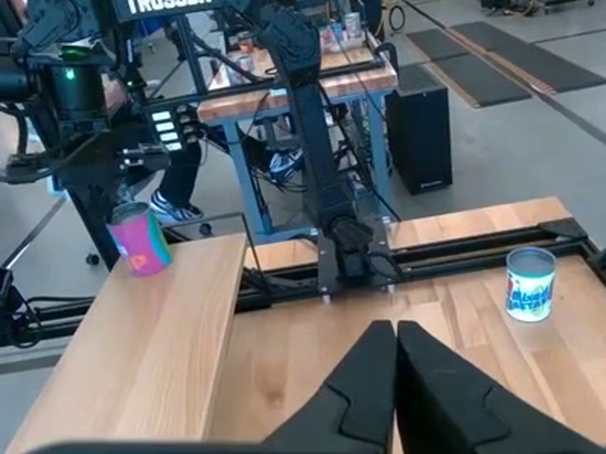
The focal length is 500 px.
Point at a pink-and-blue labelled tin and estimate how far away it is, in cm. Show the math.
Pixel: (136, 230)
Edge pixels: (123, 204), (155, 273)
Apparent size = √((155 − 123)² + (273 − 204)²) = 76 px
Physical size ≈ 10.1 cm
Depth = focal length × physical size / apparent size = 500 × 10.1 / 76 = 66.4 cm
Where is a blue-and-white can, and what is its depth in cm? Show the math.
Pixel: (532, 262)
Edge pixels: (529, 322), (532, 247)
Apparent size = √((532 − 529)² + (322 − 247)²) = 75 px
Physical size ≈ 10.5 cm
Depth = focal length × physical size / apparent size = 500 × 10.5 / 75 = 70.0 cm
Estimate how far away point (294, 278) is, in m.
0.873
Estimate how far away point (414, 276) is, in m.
0.817
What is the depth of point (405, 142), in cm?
267.8
